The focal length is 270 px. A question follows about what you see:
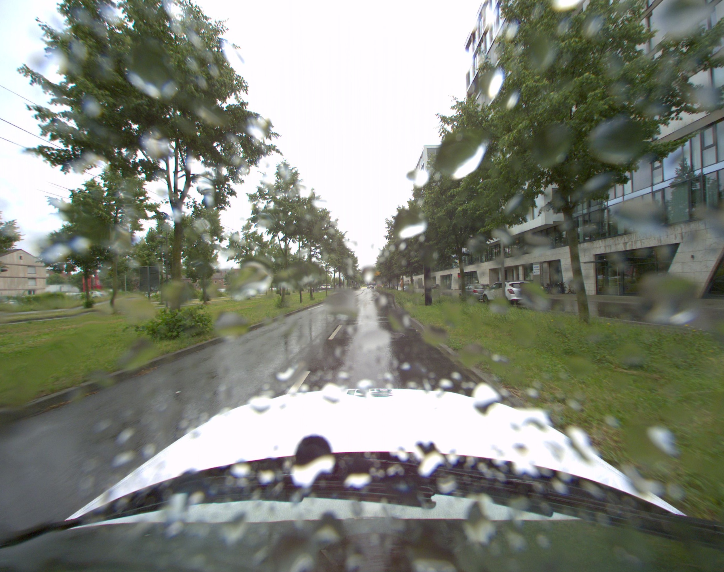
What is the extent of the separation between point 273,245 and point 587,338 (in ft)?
161

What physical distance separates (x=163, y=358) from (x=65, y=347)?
302cm

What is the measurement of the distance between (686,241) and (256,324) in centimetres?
2459

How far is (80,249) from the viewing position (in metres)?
26.9

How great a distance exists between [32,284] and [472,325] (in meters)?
99.2

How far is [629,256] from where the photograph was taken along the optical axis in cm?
1997

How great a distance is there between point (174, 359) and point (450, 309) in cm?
1106

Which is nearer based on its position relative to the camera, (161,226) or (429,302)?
(429,302)

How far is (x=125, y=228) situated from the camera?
65.4 feet

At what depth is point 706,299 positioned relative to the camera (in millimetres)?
15078

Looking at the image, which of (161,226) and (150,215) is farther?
(161,226)

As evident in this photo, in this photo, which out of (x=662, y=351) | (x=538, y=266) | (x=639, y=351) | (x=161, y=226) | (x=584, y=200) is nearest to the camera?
(x=662, y=351)

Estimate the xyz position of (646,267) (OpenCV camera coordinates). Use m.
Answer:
(23.79, -1.56, 22.62)

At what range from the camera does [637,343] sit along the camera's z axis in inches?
188

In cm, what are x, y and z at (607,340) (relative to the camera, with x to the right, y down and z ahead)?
(448, 98, 497)

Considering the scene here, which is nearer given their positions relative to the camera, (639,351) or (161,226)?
(639,351)

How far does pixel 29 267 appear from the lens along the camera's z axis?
214 feet

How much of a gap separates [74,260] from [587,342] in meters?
40.5

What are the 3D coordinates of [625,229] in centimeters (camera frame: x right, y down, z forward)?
(1973, -421, 2030)

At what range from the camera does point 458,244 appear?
1811cm

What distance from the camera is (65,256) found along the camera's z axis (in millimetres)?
26131

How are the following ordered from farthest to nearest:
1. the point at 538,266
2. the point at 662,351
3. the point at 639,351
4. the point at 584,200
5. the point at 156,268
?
the point at 156,268, the point at 538,266, the point at 584,200, the point at 639,351, the point at 662,351

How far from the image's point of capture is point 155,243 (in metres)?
37.5
